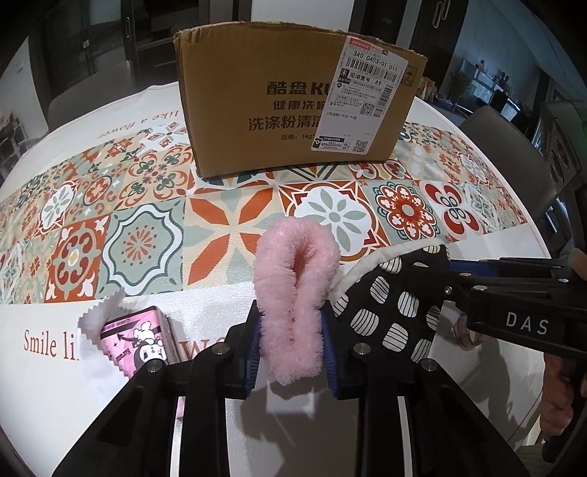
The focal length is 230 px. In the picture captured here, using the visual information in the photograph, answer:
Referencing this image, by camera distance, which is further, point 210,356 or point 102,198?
point 102,198

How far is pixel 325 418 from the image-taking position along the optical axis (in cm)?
11.5

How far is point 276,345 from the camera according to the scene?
90 mm

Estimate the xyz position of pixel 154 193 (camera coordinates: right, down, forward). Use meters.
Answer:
(-0.142, -0.058, 0.199)

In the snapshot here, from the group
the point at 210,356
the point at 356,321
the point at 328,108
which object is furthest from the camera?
the point at 328,108

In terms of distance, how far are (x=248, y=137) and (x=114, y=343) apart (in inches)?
7.55

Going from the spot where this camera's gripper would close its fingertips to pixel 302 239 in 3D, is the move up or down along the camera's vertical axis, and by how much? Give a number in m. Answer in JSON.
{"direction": "up", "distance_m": 0.041}

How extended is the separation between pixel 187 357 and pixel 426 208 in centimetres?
27.5

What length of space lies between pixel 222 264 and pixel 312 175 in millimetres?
132

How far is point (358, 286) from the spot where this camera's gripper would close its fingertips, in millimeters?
44

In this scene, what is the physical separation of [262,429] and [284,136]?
0.764ft

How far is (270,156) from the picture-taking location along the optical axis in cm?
20.6

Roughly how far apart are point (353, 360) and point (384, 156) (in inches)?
9.95

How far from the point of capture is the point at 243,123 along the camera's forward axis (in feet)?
0.548

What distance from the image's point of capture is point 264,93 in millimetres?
148

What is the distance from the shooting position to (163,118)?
0.950 ft

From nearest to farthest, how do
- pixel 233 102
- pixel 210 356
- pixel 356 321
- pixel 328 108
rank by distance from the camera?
1. pixel 210 356
2. pixel 356 321
3. pixel 233 102
4. pixel 328 108

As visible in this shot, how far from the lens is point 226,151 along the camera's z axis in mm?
186

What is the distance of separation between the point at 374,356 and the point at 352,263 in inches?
4.42

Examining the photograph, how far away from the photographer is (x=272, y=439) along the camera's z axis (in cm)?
10.5

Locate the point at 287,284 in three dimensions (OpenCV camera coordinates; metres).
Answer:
(-0.002, 0.016, 0.104)

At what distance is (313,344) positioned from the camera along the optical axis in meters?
0.090

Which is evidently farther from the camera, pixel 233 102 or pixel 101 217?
pixel 101 217

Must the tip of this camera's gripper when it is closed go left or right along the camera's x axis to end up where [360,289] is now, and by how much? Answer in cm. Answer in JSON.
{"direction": "right", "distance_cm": 4.3}

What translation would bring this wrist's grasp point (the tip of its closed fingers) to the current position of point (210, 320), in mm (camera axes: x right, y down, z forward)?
(-55, 14, 12)

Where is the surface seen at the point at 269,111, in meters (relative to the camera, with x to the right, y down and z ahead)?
(-0.018, -0.116, 0.164)

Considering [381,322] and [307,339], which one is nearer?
[307,339]
